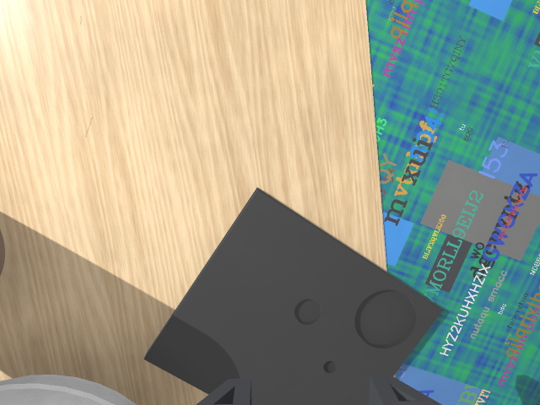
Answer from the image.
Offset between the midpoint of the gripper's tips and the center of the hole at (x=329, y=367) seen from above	4.3 inches
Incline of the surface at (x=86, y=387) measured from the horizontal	72 degrees
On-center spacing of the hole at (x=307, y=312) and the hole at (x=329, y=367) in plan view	1.7 inches
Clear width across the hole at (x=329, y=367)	0.4 inches
